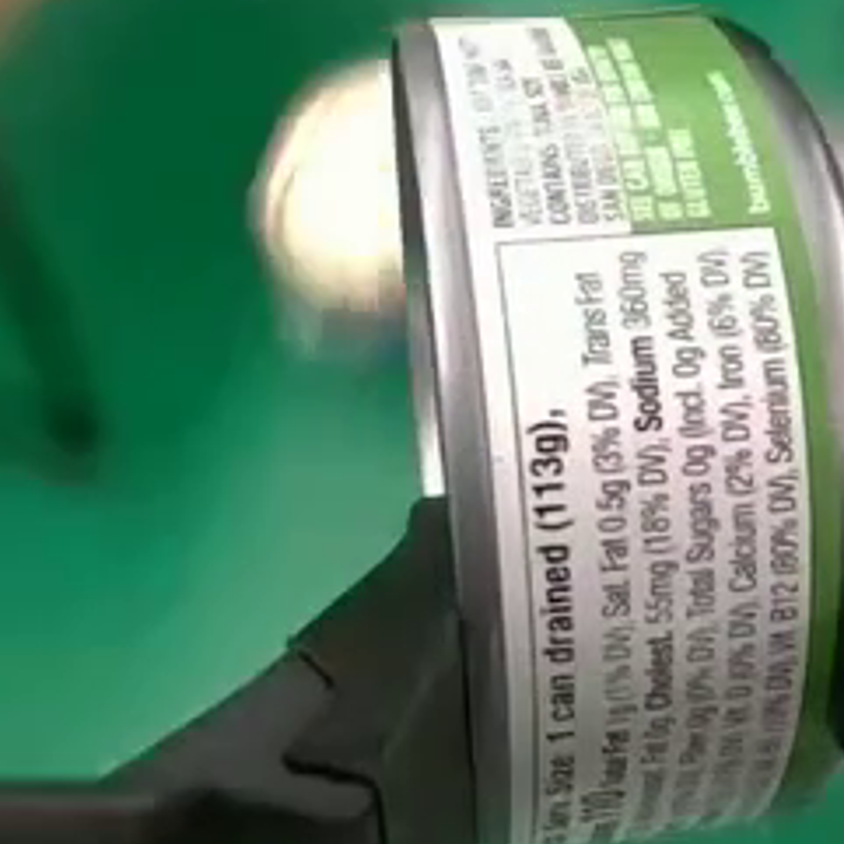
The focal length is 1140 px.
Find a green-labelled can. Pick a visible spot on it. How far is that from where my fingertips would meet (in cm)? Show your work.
Where the fingertips would meet: at (662, 564), depth: about 11.0 cm
Green-labelled can: at (642, 341), depth: about 8.4 cm
Ahead = object depth - fingertip depth = 8.4 - 11.0 = -2.6 cm
Right of the fingertips: about -0.4 cm
Down from the fingertips: about -2.1 cm
Total distance = sqrt(ahead^2 + right^2 + down^2) = sqrt((-2.6)^2 + (-0.4)^2 + (-2.1)^2) = 3.4 cm
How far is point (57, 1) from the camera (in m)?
0.450
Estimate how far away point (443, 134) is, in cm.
9.0
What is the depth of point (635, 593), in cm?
8.4
